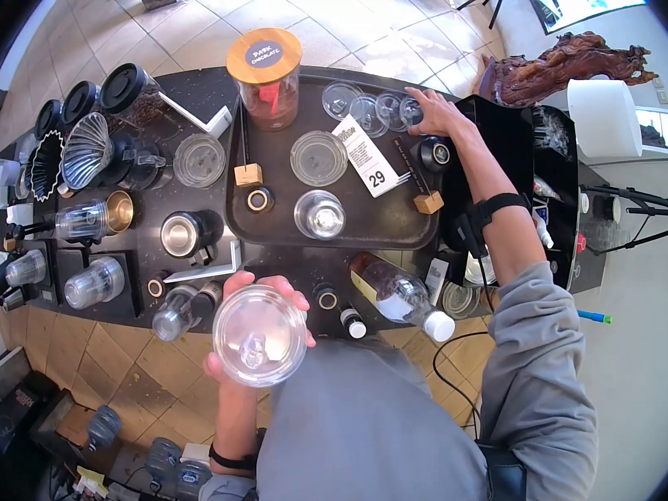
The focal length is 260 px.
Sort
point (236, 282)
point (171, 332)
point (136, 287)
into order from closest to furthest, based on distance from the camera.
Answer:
1. point (236, 282)
2. point (171, 332)
3. point (136, 287)

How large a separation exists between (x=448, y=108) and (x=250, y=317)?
475 mm

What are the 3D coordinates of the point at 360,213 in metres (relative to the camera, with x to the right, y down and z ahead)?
(0.055, -0.077, 0.539)

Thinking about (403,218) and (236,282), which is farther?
(403,218)

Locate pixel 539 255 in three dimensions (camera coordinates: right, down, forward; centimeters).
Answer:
(25.4, 0.5, 24.5)

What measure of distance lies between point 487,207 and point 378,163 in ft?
0.742

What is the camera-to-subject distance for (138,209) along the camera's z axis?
436 millimetres

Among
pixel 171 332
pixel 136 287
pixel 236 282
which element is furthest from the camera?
pixel 136 287

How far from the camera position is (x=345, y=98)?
470 millimetres

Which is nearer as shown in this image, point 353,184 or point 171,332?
point 171,332

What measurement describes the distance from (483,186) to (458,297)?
0.413m

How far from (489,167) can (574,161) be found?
0.347 metres

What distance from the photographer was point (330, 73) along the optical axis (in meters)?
0.470

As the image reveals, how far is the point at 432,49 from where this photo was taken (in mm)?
1290

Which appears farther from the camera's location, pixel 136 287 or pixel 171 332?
pixel 136 287

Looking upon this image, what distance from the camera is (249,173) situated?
0.423 metres

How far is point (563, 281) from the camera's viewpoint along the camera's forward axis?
50.2 cm

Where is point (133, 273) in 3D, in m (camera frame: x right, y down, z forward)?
(-0.454, 0.050, 0.451)

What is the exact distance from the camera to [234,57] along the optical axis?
0.804ft

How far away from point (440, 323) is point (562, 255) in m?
0.542

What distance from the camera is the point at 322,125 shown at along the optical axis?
1.534 feet

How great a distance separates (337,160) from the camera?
1.587ft

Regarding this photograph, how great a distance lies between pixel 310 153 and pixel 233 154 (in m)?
0.153
